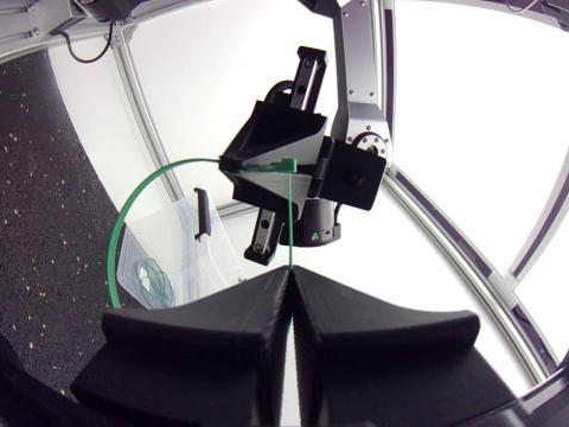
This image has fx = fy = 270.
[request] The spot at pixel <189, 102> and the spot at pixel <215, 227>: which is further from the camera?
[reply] the spot at pixel <189, 102>
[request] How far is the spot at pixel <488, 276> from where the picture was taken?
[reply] approximately 56.1 centimeters
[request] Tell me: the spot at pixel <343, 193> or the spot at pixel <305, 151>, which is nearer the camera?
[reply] the spot at pixel <305, 151>
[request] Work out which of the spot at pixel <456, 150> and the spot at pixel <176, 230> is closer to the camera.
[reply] the spot at pixel <176, 230>
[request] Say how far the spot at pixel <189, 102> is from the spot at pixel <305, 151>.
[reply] approximately 69.2 centimeters
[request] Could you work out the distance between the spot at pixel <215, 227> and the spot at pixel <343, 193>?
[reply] approximately 40.1 centimeters
